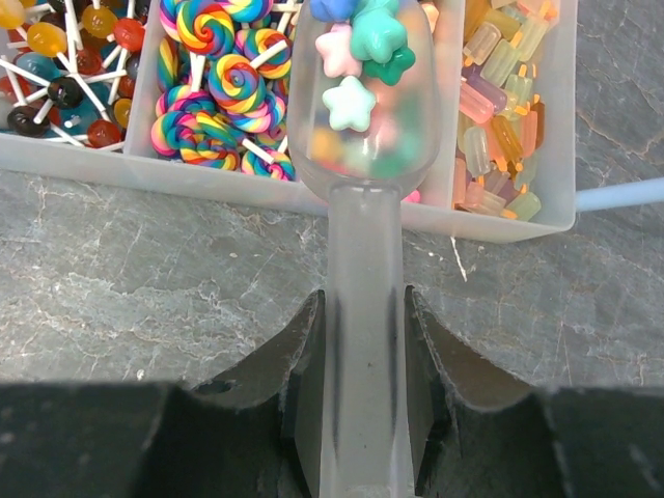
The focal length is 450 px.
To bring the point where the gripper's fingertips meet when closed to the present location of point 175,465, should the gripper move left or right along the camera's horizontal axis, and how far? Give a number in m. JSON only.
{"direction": "left", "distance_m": 0.025}

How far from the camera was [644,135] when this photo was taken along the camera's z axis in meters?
0.315

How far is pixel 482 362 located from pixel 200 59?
18.8 centimetres

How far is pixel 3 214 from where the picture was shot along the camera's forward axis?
0.228 m

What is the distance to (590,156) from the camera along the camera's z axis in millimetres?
302

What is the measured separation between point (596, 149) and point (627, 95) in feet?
0.184

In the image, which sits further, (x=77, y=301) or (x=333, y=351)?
(x=77, y=301)

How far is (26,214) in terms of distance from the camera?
23.0cm

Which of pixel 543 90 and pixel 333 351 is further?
pixel 543 90

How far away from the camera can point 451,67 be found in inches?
9.03

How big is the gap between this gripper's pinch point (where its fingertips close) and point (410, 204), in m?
0.077

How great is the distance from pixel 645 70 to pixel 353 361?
0.348 meters

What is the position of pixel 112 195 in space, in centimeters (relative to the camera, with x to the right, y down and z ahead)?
(-11.0, -2.7, 23.8)

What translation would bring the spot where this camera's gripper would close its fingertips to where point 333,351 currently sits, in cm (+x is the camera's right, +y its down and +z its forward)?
(-1.1, 1.3, -1.6)

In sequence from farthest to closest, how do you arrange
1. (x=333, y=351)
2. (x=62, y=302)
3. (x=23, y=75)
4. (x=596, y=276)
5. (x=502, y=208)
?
(x=596, y=276) → (x=502, y=208) → (x=62, y=302) → (x=23, y=75) → (x=333, y=351)

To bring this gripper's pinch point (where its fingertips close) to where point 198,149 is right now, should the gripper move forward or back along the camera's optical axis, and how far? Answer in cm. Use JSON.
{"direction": "forward", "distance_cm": 6.6}

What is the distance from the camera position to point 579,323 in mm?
283

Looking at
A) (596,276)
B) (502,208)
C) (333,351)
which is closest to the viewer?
(333,351)

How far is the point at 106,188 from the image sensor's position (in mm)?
238

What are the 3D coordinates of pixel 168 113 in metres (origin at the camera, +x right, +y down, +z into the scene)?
(-0.075, -0.063, 0.216)

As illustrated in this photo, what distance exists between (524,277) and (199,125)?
0.691 feet

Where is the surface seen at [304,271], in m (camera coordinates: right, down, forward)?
(-0.014, 0.012, 0.252)

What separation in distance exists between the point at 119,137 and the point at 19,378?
0.399ft

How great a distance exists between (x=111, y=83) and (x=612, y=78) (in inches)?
13.02

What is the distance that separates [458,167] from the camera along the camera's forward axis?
247 mm

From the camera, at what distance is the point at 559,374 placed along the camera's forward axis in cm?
27.6

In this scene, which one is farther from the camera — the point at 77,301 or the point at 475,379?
the point at 77,301
